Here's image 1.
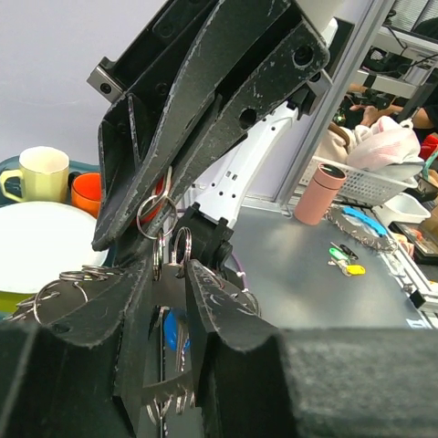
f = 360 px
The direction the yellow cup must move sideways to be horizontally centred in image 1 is right.
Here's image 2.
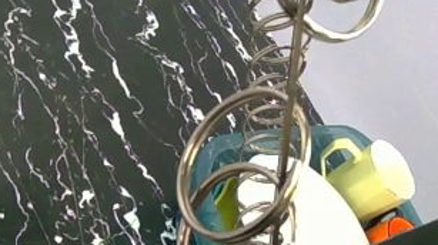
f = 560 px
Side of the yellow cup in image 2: right.
